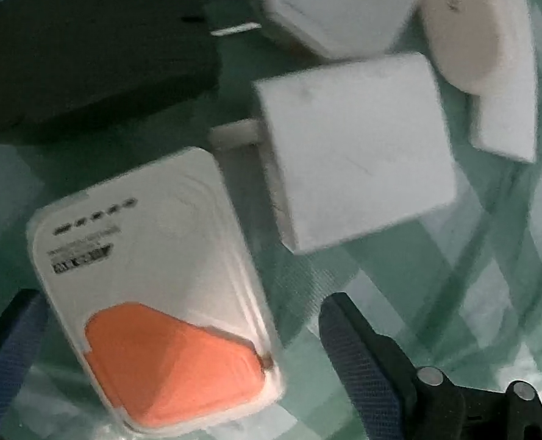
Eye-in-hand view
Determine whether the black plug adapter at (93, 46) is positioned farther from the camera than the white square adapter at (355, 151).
no

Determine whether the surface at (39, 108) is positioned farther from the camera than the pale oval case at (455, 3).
no

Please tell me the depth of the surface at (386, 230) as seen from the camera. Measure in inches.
5.6 inches

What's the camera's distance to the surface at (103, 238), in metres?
0.096 metres

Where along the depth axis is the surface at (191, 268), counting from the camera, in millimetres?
103 millimetres

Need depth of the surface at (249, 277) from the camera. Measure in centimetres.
10.8 centimetres

